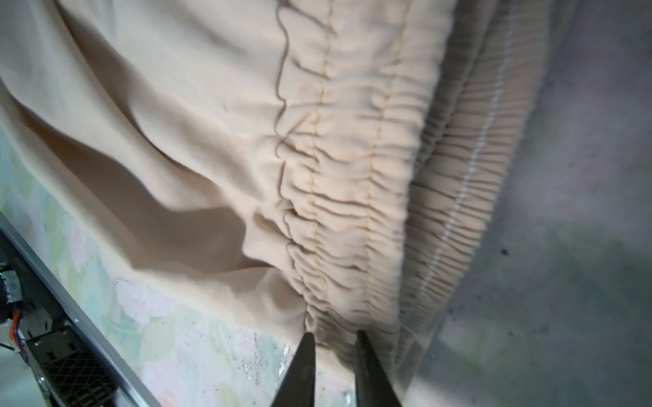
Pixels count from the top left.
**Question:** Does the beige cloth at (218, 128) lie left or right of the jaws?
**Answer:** left

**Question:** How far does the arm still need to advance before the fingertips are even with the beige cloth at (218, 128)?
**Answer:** 4.3cm

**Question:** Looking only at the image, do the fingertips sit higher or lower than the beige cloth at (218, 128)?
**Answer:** lower

